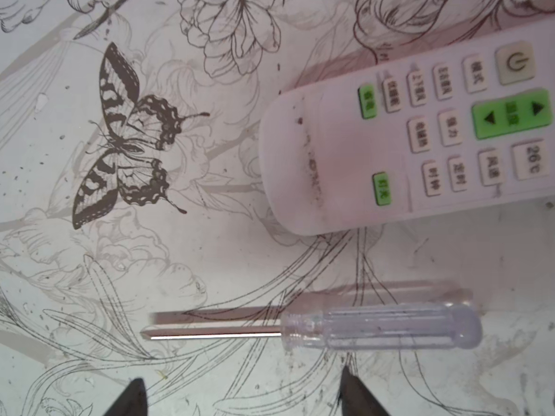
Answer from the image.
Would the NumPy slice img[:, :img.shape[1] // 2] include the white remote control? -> No
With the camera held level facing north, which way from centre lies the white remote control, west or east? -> East
